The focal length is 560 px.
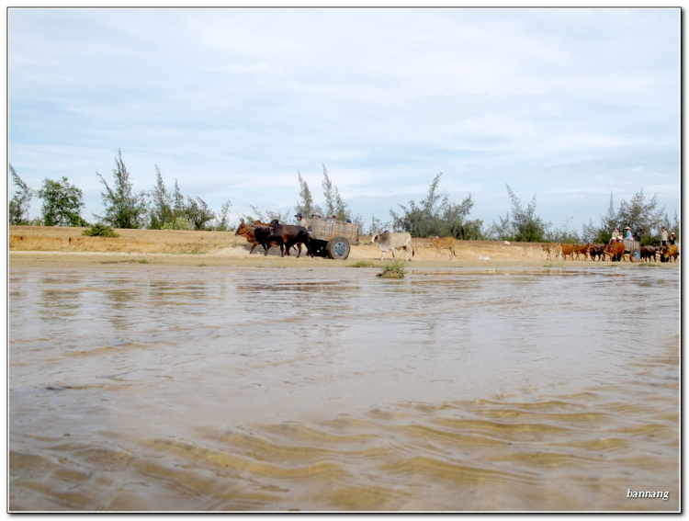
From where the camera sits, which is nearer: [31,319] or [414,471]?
[414,471]

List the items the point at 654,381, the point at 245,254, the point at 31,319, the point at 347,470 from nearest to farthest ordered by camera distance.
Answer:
the point at 347,470 → the point at 654,381 → the point at 31,319 → the point at 245,254

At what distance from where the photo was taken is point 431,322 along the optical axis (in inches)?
221

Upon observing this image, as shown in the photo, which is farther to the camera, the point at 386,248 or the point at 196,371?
the point at 386,248

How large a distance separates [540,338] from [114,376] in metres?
3.35

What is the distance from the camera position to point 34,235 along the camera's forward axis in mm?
20094

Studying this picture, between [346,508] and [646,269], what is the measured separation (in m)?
20.4

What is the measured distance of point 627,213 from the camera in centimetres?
3231

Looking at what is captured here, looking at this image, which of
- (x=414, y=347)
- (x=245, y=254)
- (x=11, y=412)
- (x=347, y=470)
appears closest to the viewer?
(x=347, y=470)

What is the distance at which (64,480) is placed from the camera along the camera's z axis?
75.0 inches

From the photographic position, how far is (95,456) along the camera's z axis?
2.09 meters

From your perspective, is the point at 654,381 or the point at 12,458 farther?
the point at 654,381

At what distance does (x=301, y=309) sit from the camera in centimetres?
654

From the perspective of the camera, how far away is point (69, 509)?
5.78 feet

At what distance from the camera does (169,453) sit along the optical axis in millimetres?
2123

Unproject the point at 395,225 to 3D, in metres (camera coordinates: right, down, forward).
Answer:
(2.89, -1.98, 31.53)

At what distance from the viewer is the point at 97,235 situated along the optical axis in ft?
69.2

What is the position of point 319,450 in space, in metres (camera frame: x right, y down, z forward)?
(-0.10, 0.75, 2.20)

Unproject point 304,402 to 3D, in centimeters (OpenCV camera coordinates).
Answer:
(-20, 72, 282)

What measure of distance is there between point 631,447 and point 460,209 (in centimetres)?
2971

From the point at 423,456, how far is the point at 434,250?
24666mm

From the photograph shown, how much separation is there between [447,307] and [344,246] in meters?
13.9

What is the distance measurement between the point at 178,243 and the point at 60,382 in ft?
64.4
